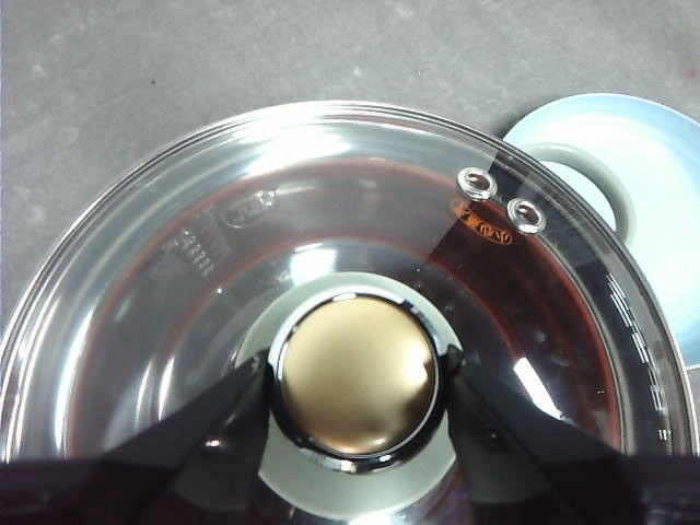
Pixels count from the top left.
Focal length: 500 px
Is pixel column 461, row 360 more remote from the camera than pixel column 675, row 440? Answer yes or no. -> no
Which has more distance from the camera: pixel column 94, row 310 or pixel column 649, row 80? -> pixel column 649, row 80
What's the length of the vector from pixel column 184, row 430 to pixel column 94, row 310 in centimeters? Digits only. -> 11.5
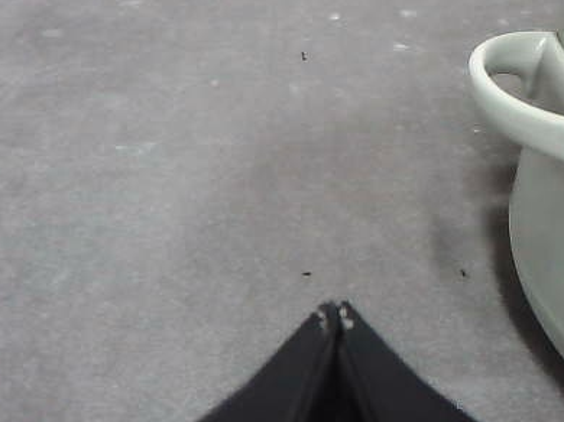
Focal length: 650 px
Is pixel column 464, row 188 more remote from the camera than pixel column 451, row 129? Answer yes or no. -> no
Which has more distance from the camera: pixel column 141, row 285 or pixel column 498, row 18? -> pixel column 498, row 18
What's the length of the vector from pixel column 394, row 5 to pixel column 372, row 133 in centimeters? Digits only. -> 22.5
